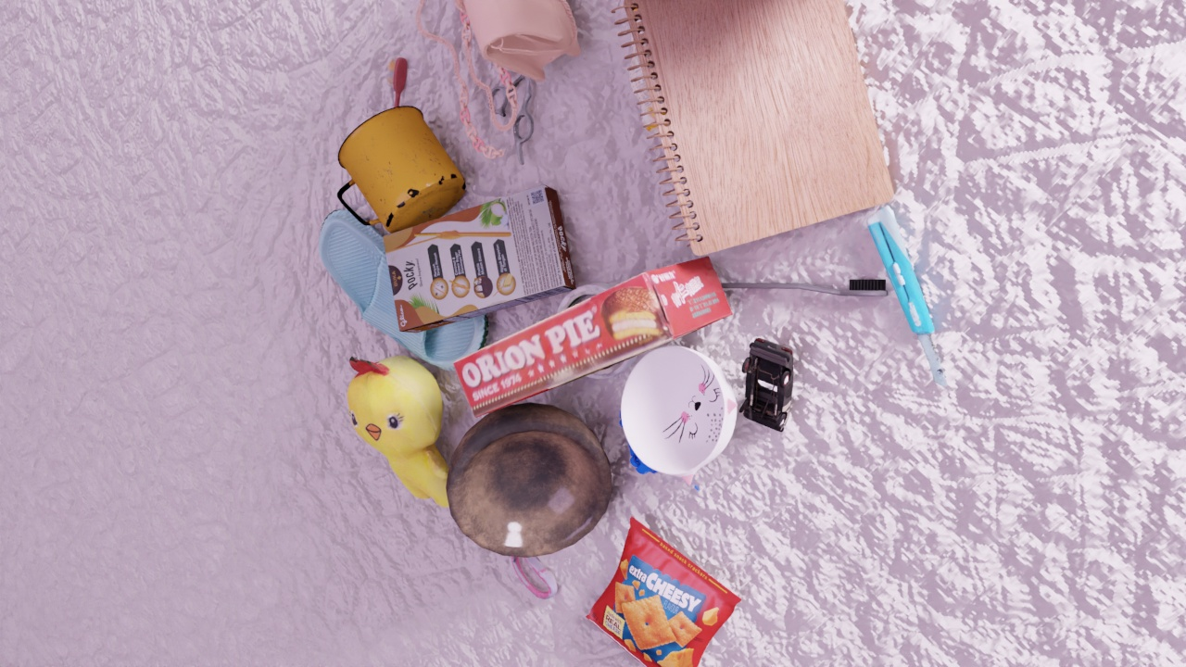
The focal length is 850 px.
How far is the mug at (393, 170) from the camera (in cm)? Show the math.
Edges: (367, 119), (433, 219)
Real size ~ 12.4 cm
Apparent size = sqrt((433 - 367)**2 + (219 - 119)**2) = 120 px
Depth = focal length * real size / apparent size = 850 * 12.4 / 120 = 87.8 cm
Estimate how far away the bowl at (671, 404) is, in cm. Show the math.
Edges: (680, 346), (681, 477)
Real size ~ 11.9 cm
Apparent size = sqrt((681 - 680)**2 + (477 - 346)**2) = 131 px
Depth = focal length * real size / apparent size = 850 * 11.9 / 131 = 77.2 cm
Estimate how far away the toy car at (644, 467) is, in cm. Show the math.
Edges: (618, 423), (700, 490)
Real size ~ 10.3 cm
Apparent size = sqrt((700 - 618)**2 + (490 - 423)**2) = 106 px
Depth = focal length * real size / apparent size = 850 * 10.3 / 106 = 82.6 cm
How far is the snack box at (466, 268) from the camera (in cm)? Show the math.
Edges: (389, 280), (566, 234)
Real size ~ 18.3 cm
Apparent size = sqrt((566 - 389)**2 + (280 - 234)**2) = 183 px
Depth = focal length * real size / apparent size = 850 * 18.3 / 183 = 85.0 cm
